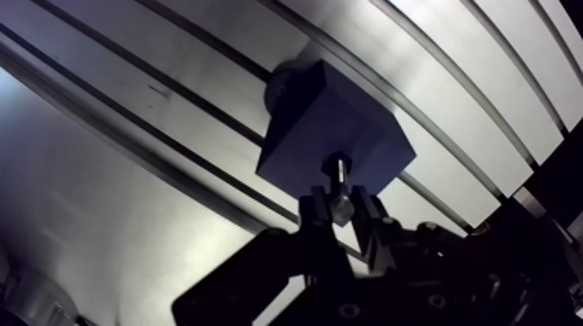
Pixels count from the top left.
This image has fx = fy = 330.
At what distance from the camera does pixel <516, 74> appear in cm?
22.4 cm.
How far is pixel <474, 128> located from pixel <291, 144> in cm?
Approximately 17.4 cm.
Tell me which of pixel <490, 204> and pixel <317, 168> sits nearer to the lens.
Pixel <317, 168> sits closer.
